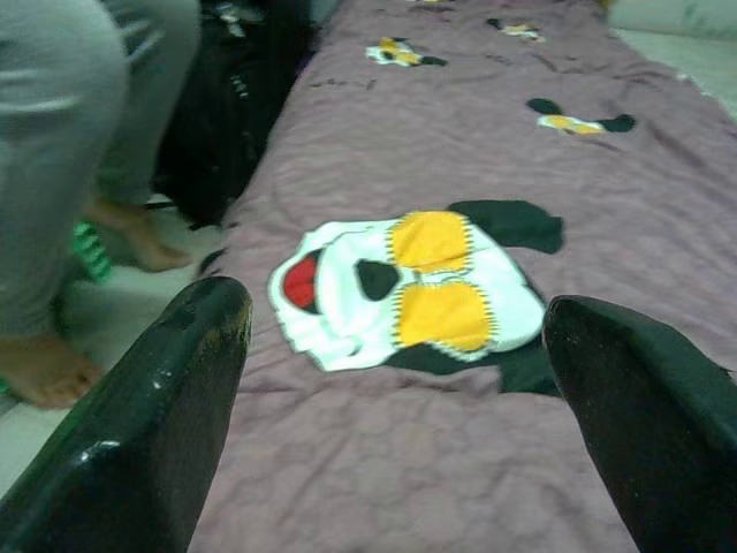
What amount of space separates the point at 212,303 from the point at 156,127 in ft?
2.549

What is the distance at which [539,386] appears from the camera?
0.833 ft

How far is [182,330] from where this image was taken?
0.072 metres

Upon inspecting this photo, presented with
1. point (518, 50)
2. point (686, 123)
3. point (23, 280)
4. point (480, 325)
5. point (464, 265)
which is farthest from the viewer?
point (518, 50)

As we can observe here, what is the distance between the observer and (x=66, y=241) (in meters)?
0.580

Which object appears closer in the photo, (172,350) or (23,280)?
(172,350)

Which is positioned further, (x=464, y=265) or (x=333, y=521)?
(x=464, y=265)

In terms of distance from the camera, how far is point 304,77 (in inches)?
29.89

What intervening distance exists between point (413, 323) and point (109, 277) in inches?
33.36

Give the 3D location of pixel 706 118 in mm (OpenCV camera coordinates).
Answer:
(485, -226, 677)

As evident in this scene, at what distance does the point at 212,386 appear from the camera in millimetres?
76

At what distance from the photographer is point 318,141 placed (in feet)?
1.740

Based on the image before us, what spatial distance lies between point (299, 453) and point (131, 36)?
62.8 cm

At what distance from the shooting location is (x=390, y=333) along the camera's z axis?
286mm

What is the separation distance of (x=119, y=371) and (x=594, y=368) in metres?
0.076

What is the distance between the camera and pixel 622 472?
0.073 m

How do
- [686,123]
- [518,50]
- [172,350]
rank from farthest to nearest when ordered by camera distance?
[518,50]
[686,123]
[172,350]

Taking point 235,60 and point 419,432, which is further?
point 235,60

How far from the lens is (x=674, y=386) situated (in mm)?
63

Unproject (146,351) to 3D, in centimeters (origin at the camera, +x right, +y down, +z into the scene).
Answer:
(-3.2, 1.1, 6.7)

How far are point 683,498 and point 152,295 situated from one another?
0.973 meters

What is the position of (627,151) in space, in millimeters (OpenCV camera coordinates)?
(304, -146, 555)

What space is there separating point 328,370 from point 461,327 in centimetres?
8.7
